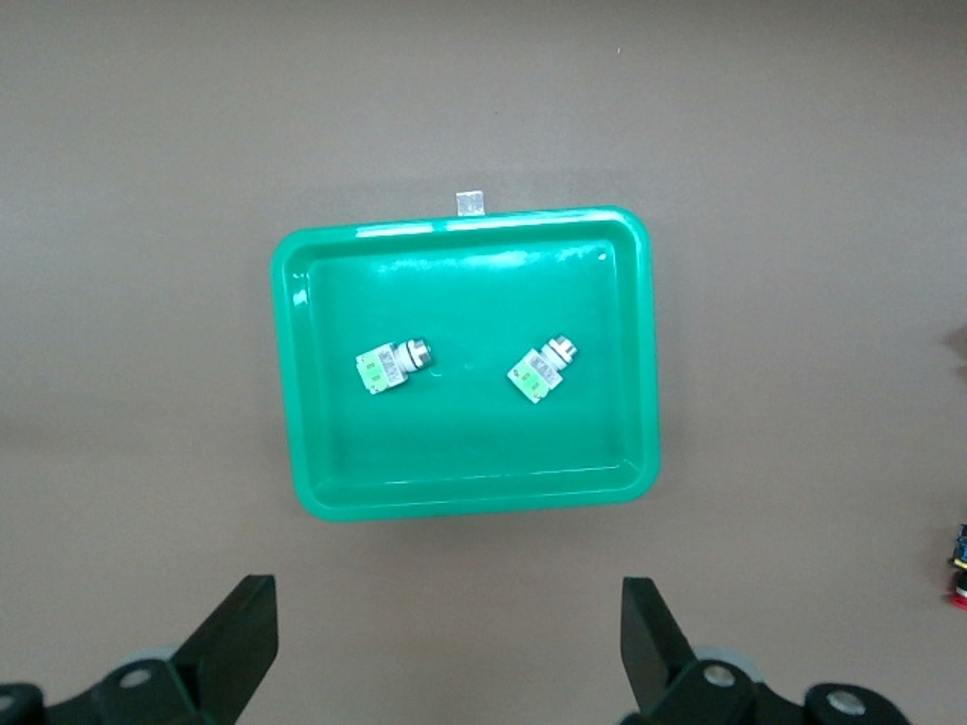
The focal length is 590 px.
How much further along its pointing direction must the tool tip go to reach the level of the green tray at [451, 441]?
In the pointing direction, the distance still to close between the jaws and the green tray at [451, 441] is 0.389 m.
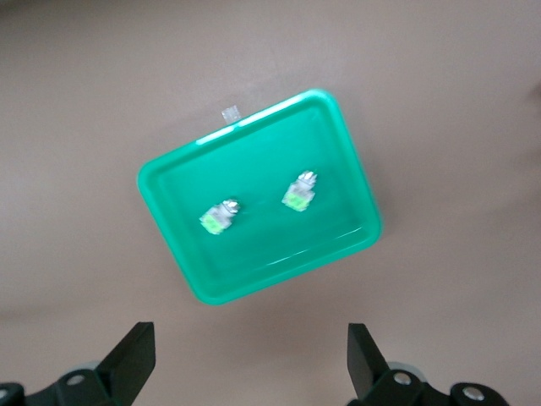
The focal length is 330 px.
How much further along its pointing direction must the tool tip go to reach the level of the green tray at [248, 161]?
In the pointing direction, the distance still to close between the jaws and the green tray at [248, 161] is 0.375 m.
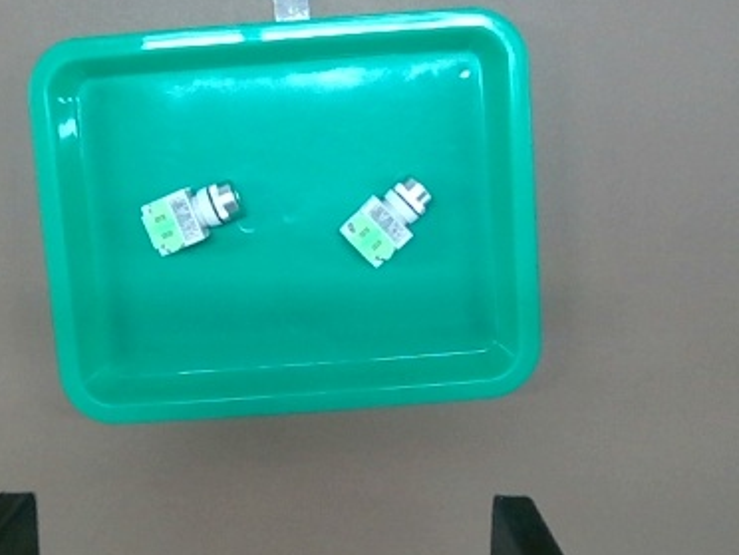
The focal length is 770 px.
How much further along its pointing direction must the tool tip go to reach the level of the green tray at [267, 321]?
In the pointing direction, the distance still to close between the jaws and the green tray at [267, 321] is 0.389 m.
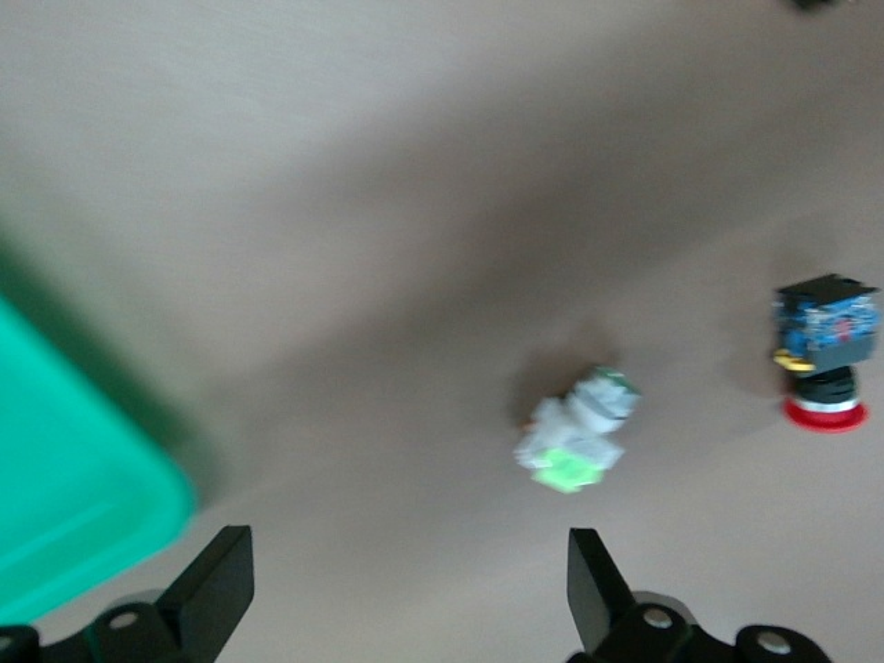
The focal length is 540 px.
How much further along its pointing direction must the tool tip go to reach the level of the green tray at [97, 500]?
In the pointing direction, the distance still to close between the jaws and the green tray at [97, 500] is 0.117 m.
